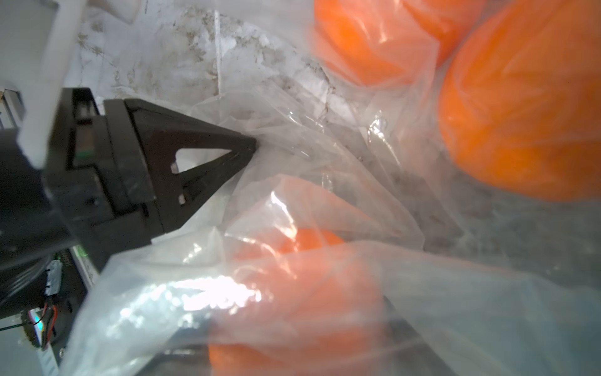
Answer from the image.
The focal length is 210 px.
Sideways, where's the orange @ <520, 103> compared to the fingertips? Close to 68 millimetres right.
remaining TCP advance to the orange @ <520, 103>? About 6 millimetres along the axis.
